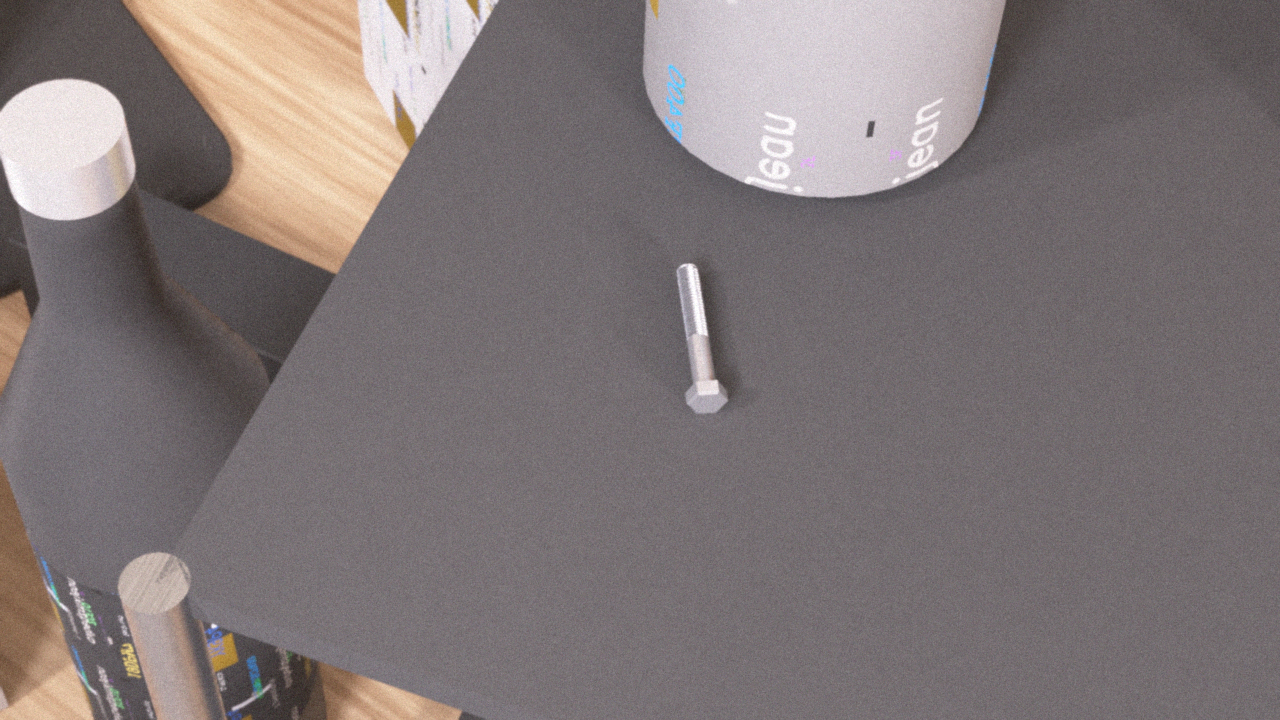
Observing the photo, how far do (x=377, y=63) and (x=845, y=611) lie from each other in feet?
1.732

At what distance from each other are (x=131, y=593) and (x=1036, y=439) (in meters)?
0.193

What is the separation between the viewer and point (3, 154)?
50.7 cm

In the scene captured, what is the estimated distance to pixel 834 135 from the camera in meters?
0.485

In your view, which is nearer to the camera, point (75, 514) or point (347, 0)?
point (75, 514)

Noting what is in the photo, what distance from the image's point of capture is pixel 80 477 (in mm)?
574

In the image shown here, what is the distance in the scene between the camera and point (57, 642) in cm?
77.0

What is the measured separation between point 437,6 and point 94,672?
0.280 m

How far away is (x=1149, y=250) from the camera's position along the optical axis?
0.502 m

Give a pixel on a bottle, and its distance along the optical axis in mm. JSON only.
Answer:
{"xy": [120, 406], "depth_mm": 563}

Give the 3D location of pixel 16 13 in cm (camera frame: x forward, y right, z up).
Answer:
(94.7, -27.2, 15.1)

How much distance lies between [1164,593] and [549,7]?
21.4cm

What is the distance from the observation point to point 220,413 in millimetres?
583

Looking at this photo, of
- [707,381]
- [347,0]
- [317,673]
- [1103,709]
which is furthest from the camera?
[347,0]

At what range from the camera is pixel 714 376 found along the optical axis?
1.542 feet

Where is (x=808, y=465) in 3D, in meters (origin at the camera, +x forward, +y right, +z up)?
(0.462, 0.036, -0.023)

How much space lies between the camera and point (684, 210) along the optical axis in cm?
50.5

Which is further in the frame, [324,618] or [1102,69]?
[1102,69]
